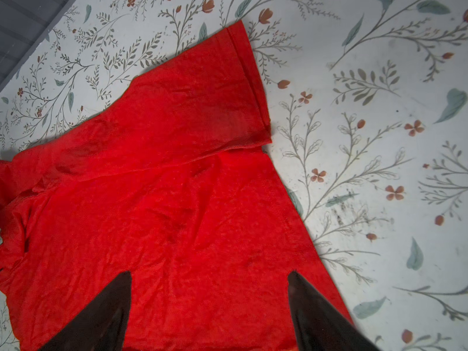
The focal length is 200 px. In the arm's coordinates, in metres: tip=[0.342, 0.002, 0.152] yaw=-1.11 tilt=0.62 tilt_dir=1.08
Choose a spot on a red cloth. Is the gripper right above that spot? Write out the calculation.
Red cloth: at (154, 194)
Spot straight below the gripper: (254, 222)
Gap right in the picture: about -0.136 m
Gap up in the picture: about 0.025 m
Picture right, in the arm's axes = (cos(yaw), sin(yaw)) = (cos(-1.11), sin(-1.11)) = (0.445, -0.896)
Picture up, in the arm's axes = (-sin(yaw), cos(yaw)) = (0.896, 0.445)
Move = gap right * picture right + gap up * picture up = -0.136 * (0.445, -0.896) + 0.025 * (0.896, 0.445) = (-0.038, 0.133) m
Goal = tip + move = (0.342, 0.002) + (-0.038, 0.133) = (0.304, 0.135) m
Distance to move = sqrt((-0.038)^2 + 0.133^2) = 0.138 m
Lined up (within 0.02 m)? 0.138 >= 0.02, so no
